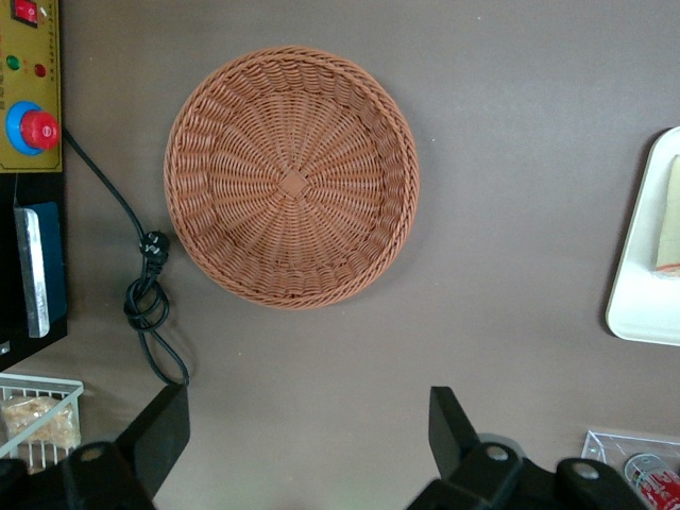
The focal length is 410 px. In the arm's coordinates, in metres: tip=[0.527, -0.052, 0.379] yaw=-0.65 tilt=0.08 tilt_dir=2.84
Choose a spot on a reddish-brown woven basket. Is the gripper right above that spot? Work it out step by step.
Reddish-brown woven basket: at (292, 175)
Where the gripper would land: (354, 246)
Error right in the picture ~ -0.074 m
Error up in the picture ~ 0.087 m
Picture right, in the arm's axes = (cos(yaw), sin(yaw)) = (cos(-0.65), sin(-0.65)) = (0.796, -0.605)
Picture up, in the arm's axes = (-sin(yaw), cos(yaw)) = (0.605, 0.796)
Move = error right * picture right + error up * picture up = -0.074 * (0.796, -0.605) + 0.087 * (0.605, 0.796) = (-0.006, 0.114) m
New position = tip + move = (0.527, -0.052) + (-0.006, 0.114) = (0.521, 0.062) m
Distance to move = sqrt((-0.006)**2 + 0.114**2) = 0.114 m
Lined up (within 0.02 m)? 0.114 >= 0.02, so no
